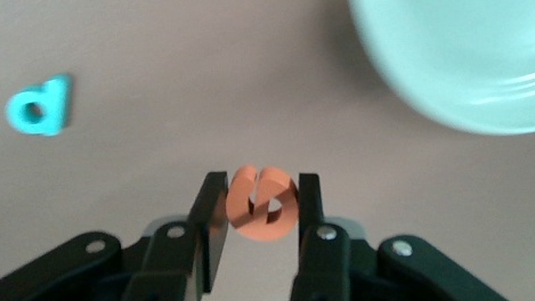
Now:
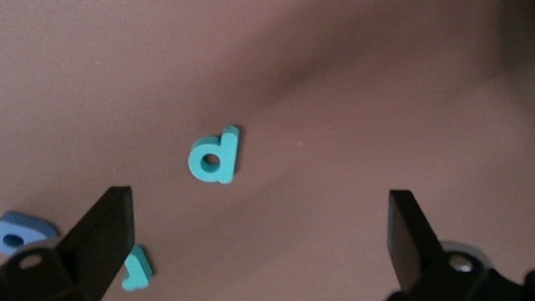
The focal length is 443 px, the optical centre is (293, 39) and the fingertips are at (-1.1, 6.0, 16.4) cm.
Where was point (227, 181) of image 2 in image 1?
[52, 135]
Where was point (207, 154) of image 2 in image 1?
[31, 103]
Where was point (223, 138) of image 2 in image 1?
[49, 85]
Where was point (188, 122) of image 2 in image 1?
[12, 68]
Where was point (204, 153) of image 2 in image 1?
[27, 101]
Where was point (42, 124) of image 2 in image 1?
out of view
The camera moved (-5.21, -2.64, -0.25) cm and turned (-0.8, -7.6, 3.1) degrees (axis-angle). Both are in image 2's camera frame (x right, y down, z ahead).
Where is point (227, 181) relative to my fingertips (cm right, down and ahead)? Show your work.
Same point in image 1: (52, 135)
Lens distortion: small
Without the rotation = (52, 135) rotated by (0.8, 7.6, -3.1) degrees = (129, 134)
Disparity in x = 129 - 227 = -98 px
Pixels from centre = 129 - 293 = -164 px
Depth = (focal length · move right - pixels from centre · move ahead) / disparity = (443 · (-5.21) - (-164) · (-0.25)) / (-98) = (-2308.03 - 41) / (-98) = -2349.03 / (-98) = 24.0 cm
Right of the camera = (x - centre x) · depth / focal length = (227 - 293) · 24.0 / 443 = -3.6 cm
Down from the camera = (y - centre y) · depth / focal length = (181 - 39) · 24.0 / 443 = 7.7 cm
From the fingertips = (right, down, depth) - fingertips = (-3.6, 7.7, 24.0) - (-1.1, 6.0, 16.4) = (-2.5, 1.7, 7.6) cm
Would the fingertips close on that exact spot? no
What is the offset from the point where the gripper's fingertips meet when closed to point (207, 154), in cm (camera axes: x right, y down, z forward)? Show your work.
Same point in image 1: (31, 103)
Lens distortion: small
Without the rotation = (31, 103) rotated by (0.8, 7.6, -3.1) degrees = (109, 104)
Disparity in x = 109 - 207 = -98 px
Pixels from centre = 109 - 293 = -184 px
Depth = (focal length · move right - pixels from centre · move ahead) / disparity = (443 · (-5.21) - (-184) · (-0.25)) / (-98) = (-2308.03 - 46) / (-98) = -2354.03 / (-98) = 24.0 cm
Right of the camera = (x - centre x) · depth / focal length = (207 - 293) · 24.0 / 443 = -4.7 cm
Down from the camera = (y - centre y) · depth / focal length = (154 - 39) · 24.0 / 443 = 6.2 cm
From the fingertips = (right, down, depth) - fingertips = (-4.7, 6.2, 24.0) - (-1.1, 6.0, 16.4) = (-3.6, 0.2, 7.6) cm
Would the fingertips close on that exact spot? no
